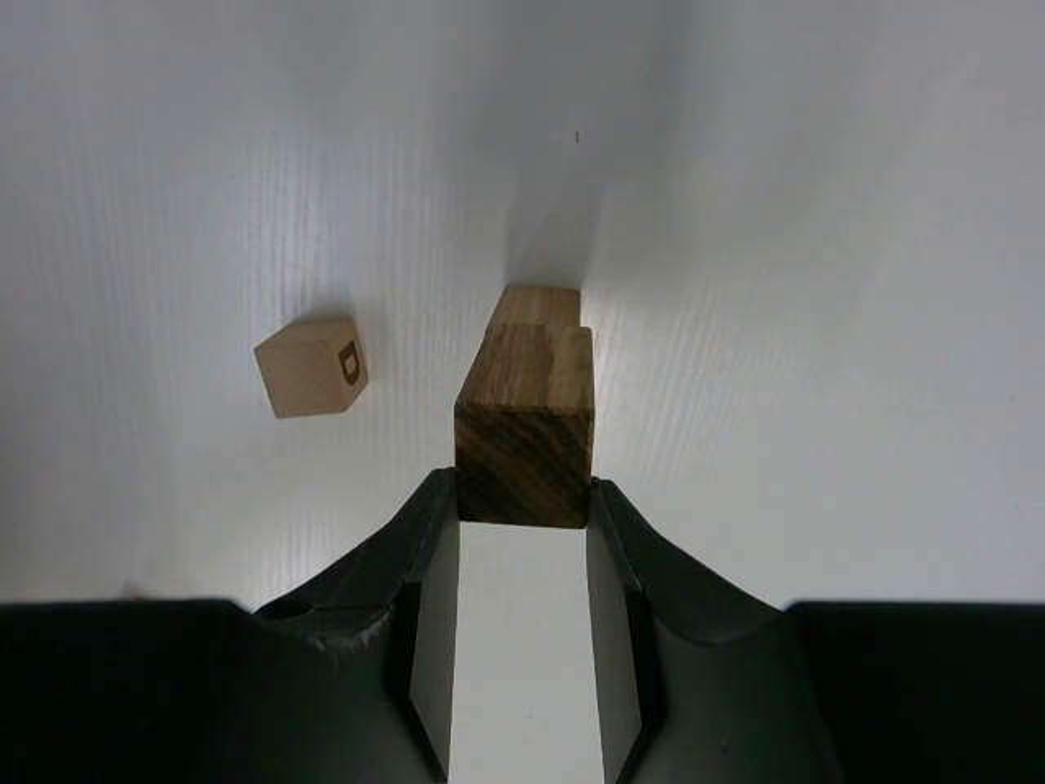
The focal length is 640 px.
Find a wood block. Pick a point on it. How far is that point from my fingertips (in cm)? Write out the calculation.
Where the fingertips would meet: pixel (522, 493), depth ≈ 14.9 cm
Wood block: pixel (526, 417), depth ≈ 13.3 cm
Forward = object depth - fingertip depth = 13.3 - 14.9 = -1.6 cm
Right of the fingertips ≈ 0.1 cm
Down from the fingertips ≈ -1.8 cm
Straight-line distance = √(forward² + right² + down²) = √((-1.6)² + 0.1² + (-1.8)²) = 2.4 cm
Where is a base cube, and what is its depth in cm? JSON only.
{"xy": [539, 304], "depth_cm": 22.3}
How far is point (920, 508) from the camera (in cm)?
28.2
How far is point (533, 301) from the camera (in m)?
0.227
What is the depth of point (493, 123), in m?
0.227
